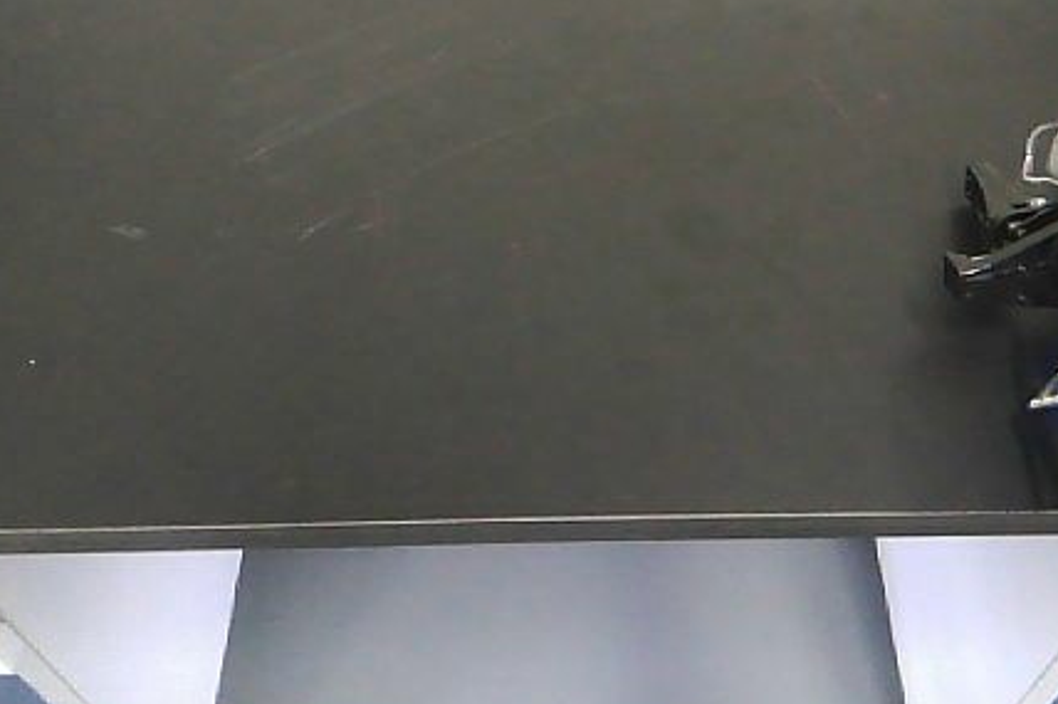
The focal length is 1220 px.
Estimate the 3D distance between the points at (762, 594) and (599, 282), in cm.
81.1
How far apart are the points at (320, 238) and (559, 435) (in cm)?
18.0
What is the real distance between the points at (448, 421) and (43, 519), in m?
0.19
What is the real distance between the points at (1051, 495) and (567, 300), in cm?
25.3
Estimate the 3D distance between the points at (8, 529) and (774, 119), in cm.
45.6
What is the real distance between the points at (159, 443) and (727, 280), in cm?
29.6
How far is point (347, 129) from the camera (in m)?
0.71
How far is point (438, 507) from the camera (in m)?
0.56
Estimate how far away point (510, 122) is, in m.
0.72
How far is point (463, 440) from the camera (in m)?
0.58
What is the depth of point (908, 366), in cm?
60.9
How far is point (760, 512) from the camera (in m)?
0.56
